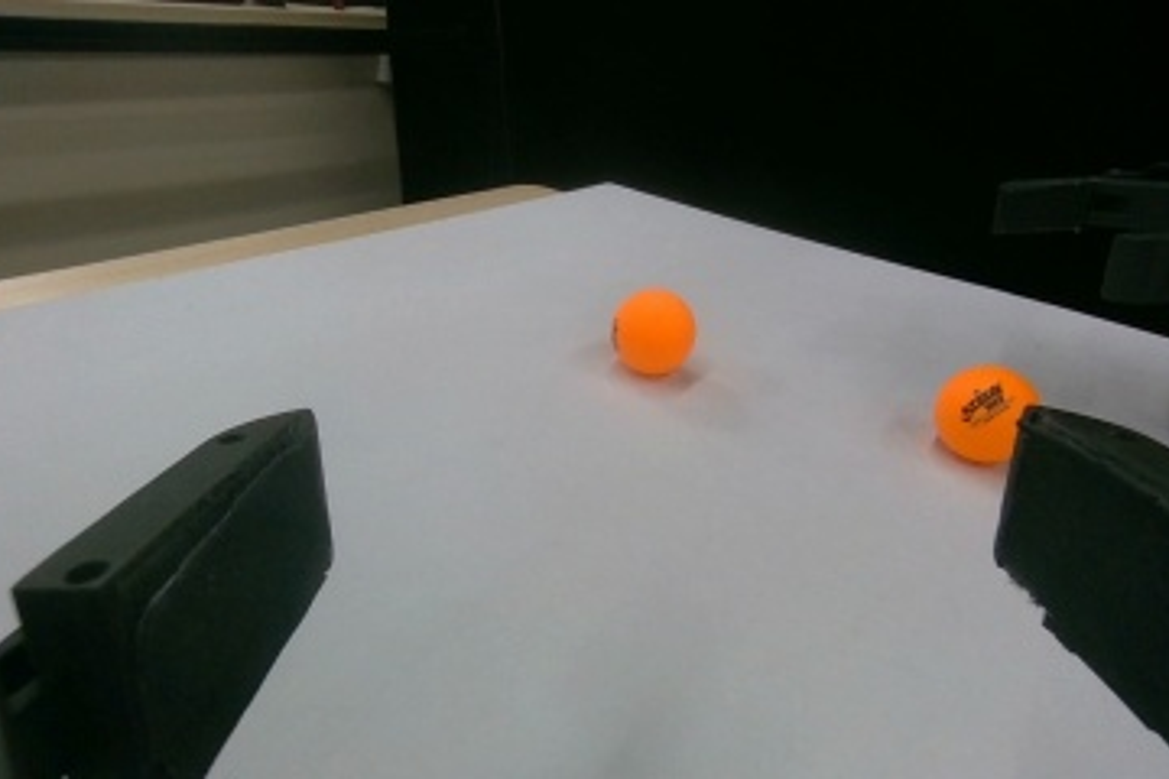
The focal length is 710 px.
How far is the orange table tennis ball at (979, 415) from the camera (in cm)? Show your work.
Real size: about 3.8 cm
Edges: (962, 452), (1002, 367)
Size in pixels = sqrt((1002 - 962)^2 + (452 - 367)^2) = 94 px
Distance from the camera = focal length * real size / size in pixels = 710 * 3.8 / 94 = 28.7 cm
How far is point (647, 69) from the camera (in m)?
1.110
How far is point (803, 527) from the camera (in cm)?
25.3
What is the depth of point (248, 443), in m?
0.073
